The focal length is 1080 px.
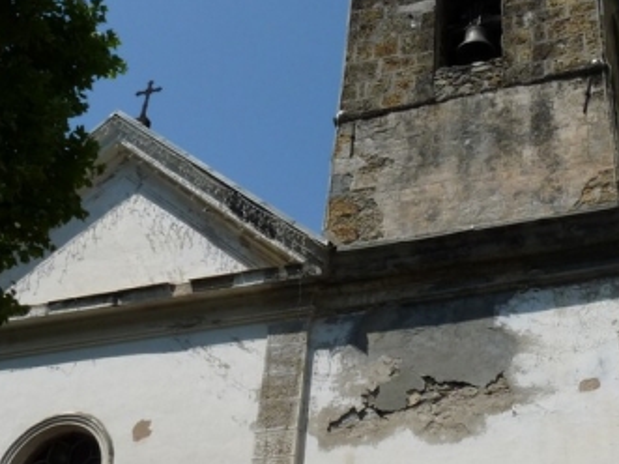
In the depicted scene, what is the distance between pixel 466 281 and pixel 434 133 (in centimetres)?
192

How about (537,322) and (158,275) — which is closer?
(537,322)

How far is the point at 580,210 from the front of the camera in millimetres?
9135

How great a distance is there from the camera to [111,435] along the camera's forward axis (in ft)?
32.1

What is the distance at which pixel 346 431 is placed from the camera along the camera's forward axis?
8.88 meters

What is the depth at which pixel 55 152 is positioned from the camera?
6.58 metres

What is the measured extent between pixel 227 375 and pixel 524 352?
8.86 feet

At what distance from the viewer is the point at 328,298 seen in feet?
32.0

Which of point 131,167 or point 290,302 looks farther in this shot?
point 131,167

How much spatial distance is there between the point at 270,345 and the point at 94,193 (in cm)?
318

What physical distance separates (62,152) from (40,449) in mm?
4368

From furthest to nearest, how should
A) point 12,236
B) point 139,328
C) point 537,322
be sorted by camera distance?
point 139,328
point 537,322
point 12,236

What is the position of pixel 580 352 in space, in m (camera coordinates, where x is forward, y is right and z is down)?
(8.38, 2.15, 0.96)

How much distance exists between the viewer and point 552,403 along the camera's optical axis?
8.24m

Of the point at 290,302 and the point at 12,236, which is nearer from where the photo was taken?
the point at 12,236

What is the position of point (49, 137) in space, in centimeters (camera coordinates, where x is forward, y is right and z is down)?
(633, -147, -54)

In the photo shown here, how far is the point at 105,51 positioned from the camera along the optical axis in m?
6.85

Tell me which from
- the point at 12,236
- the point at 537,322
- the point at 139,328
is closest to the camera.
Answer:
the point at 12,236

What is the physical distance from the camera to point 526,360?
8.56 metres

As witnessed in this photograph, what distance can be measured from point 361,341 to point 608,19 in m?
5.08

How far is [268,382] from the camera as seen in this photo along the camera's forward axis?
940 centimetres

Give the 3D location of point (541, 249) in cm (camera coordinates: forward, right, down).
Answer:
(904, 198, 15)

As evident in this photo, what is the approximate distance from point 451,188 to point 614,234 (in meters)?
1.77
